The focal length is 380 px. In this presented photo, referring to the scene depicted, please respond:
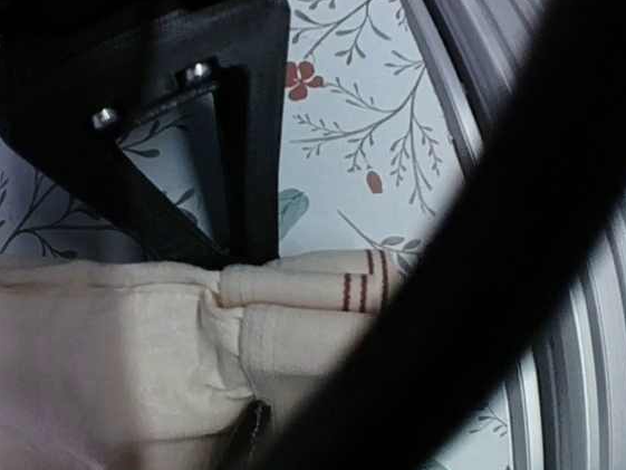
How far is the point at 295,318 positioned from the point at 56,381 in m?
0.068

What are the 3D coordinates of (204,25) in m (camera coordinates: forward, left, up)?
(0.062, 0.020, 0.040)

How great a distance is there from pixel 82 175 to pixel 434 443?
13.0 centimetres

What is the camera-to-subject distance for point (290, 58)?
139 mm

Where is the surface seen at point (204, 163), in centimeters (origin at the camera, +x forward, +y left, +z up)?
(12.2, 3.6, 2.4)

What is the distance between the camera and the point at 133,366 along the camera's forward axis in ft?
0.271

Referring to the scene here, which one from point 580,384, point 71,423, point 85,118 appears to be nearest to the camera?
point 85,118

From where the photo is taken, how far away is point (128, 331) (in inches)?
3.29

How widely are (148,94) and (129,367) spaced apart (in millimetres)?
64

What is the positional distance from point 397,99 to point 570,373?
139 mm

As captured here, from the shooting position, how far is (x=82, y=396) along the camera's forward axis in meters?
0.082

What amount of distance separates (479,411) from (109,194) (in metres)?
0.133

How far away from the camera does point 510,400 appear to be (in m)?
0.138

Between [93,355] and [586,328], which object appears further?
[586,328]

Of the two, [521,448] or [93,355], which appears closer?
[93,355]

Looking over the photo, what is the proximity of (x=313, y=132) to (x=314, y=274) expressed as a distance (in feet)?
0.205

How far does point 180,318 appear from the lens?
85mm

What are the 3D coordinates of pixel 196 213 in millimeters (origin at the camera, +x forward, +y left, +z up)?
(118, 37, 7)

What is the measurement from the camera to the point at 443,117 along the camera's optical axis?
0.144 metres

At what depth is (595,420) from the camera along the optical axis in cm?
12.4

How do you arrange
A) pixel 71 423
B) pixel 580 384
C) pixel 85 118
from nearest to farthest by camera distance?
pixel 85 118 → pixel 71 423 → pixel 580 384

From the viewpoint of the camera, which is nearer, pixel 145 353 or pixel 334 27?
pixel 145 353

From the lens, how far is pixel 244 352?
83 millimetres
